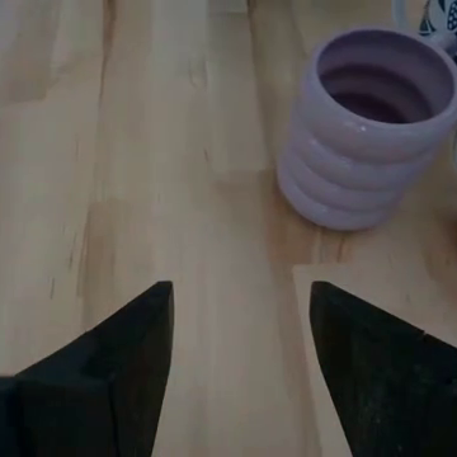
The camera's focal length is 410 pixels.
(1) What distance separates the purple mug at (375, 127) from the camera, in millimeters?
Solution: ~202 mm.
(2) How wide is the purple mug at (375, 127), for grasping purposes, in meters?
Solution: ~0.079 m.
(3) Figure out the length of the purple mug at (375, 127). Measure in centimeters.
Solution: ~12.3 cm.
